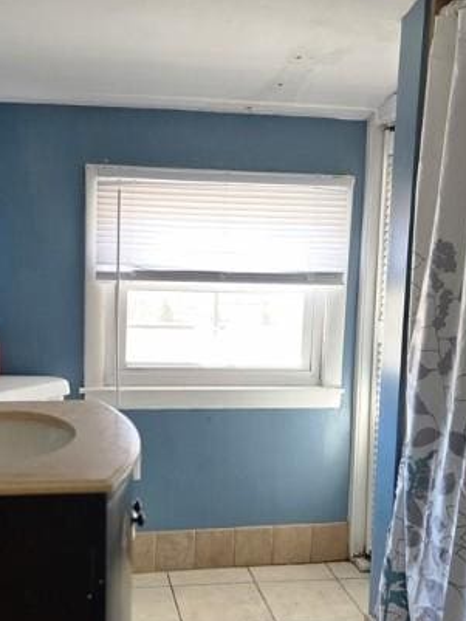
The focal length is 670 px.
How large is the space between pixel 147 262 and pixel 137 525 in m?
1.54

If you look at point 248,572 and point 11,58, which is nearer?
point 11,58

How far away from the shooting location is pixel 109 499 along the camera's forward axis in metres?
1.13

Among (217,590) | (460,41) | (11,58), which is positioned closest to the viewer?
(460,41)

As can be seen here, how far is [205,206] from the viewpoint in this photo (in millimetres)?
2784

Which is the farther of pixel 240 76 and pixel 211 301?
pixel 211 301

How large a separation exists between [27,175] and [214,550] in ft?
5.81

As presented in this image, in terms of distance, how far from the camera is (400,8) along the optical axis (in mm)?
1904

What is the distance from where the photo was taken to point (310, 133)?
2868mm

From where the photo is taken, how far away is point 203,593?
2.65m

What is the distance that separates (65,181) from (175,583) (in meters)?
1.72

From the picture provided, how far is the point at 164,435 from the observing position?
9.25 feet

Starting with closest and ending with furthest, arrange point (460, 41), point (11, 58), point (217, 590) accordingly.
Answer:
point (460, 41) → point (11, 58) → point (217, 590)

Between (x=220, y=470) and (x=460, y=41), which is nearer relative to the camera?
(x=460, y=41)

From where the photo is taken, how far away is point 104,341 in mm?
2776

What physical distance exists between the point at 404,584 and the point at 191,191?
1.68 m

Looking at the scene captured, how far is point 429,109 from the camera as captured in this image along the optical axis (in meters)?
1.83

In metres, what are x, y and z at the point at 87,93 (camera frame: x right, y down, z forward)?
(-0.57, -0.83, 2.59)

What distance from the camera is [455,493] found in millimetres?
1652

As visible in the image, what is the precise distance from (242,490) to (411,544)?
116 cm

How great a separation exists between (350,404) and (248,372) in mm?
477

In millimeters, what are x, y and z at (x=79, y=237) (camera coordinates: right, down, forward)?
(-633, -297, 2725)

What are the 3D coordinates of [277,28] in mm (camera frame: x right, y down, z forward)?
(125, -813, 1994)
